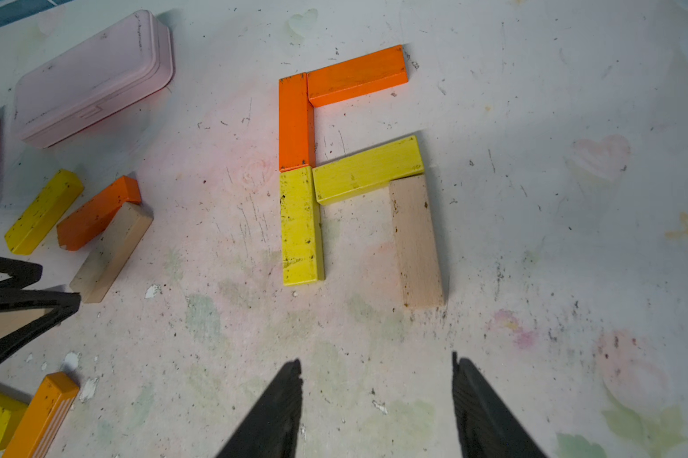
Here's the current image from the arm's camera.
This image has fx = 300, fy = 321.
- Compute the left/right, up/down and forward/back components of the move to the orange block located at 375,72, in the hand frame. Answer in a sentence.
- The hand-frame displacement from the fingertips to the orange block located at 375,72 is 0.003 m to the right, 0.066 m up and 0.221 m forward.
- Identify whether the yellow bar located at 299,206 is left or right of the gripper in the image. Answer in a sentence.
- The lateral correction needed for the yellow bar located at 299,206 is to the left.
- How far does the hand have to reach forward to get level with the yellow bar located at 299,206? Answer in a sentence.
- Moving straight along its axis, the tool tip reaches the level of the yellow bar located at 299,206 after 0.156 m.
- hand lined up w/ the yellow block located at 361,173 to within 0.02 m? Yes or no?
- Yes.
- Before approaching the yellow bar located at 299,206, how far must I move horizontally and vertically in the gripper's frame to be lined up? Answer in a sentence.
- Aligning the claw with the yellow bar located at 299,206 in gripper coordinates takes 0.060 m to the left and 0.025 m down.
